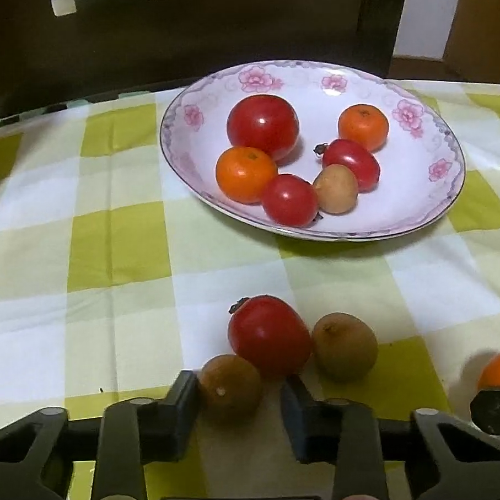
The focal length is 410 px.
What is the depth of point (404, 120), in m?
0.258
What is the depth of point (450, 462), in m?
0.068
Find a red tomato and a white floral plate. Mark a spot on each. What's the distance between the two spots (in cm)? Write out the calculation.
Red tomato: pixel (265, 333), depth ≈ 16.1 cm
White floral plate: pixel (422, 159), depth ≈ 24.1 cm
Gap across the image ≈ 14.9 cm
Depth gap = 24.1 − 16.1 = 8.0 cm
Straight-line distance = √(gap across the image² + depth gap²) = √(14.9² + 8.0²) = 16.9 cm
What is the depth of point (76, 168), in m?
0.256
